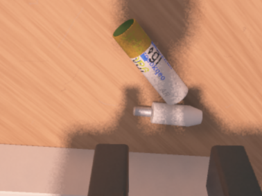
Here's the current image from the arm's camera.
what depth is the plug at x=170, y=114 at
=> 213 millimeters.
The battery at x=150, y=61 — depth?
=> 192 millimeters.
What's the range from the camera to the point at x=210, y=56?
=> 207 millimeters.
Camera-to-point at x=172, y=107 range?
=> 214 millimeters.
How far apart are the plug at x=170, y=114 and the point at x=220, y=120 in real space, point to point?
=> 37 millimeters.
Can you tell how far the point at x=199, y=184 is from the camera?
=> 220 millimeters.
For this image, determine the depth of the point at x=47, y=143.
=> 235 millimeters.
